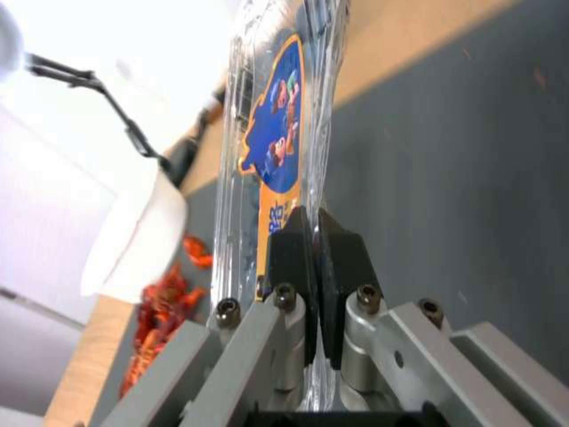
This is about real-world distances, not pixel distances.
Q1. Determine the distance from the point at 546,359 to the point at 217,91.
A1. 71.3 cm

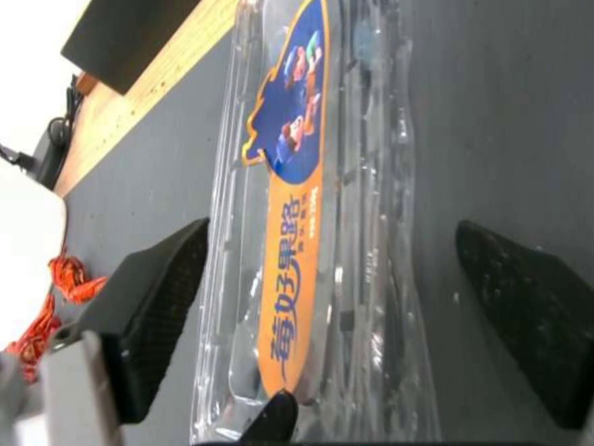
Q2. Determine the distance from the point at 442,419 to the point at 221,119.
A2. 19.9 cm

